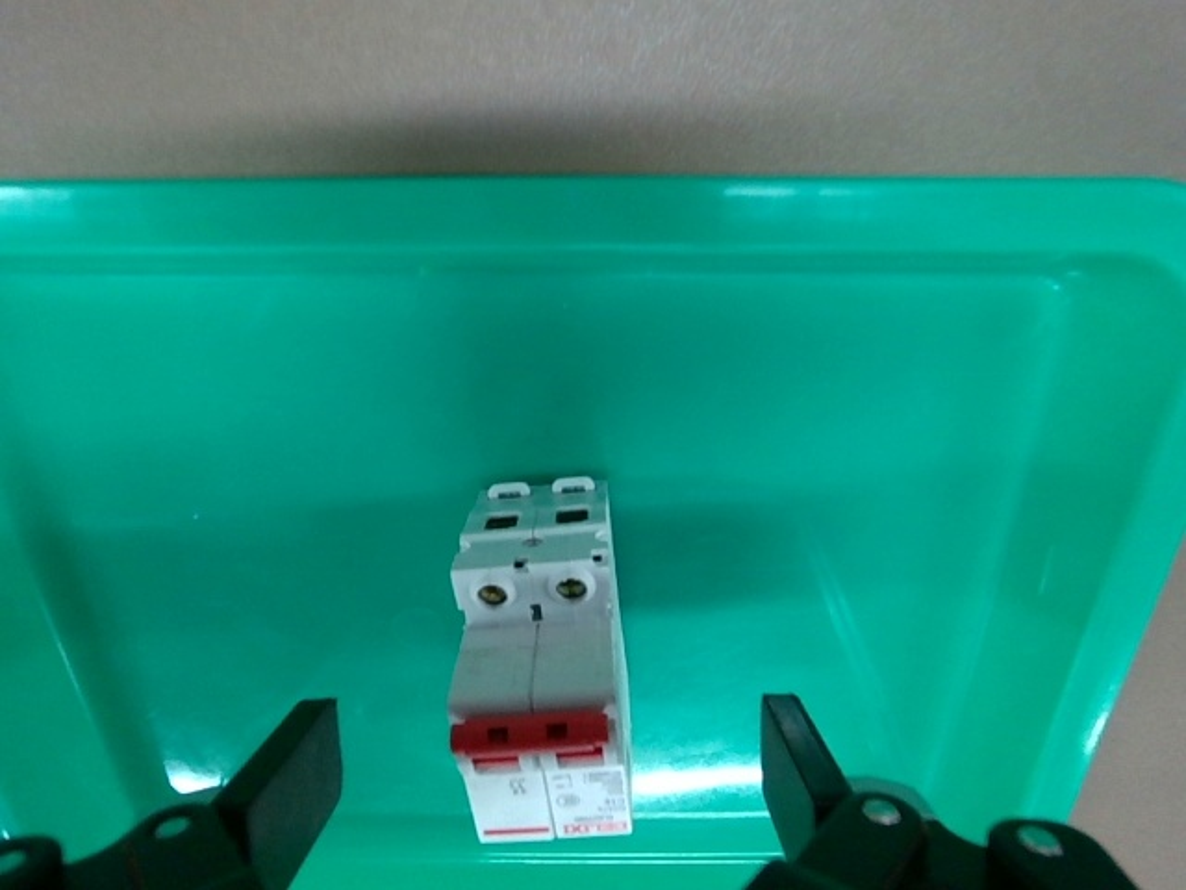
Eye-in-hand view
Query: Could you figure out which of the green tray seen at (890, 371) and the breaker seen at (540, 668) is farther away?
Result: The green tray.
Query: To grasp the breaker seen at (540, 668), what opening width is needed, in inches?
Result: 1.4 inches.
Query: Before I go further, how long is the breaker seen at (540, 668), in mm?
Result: 86 millimeters.
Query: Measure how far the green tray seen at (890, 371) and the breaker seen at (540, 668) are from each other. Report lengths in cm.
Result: 11.4 centimeters.
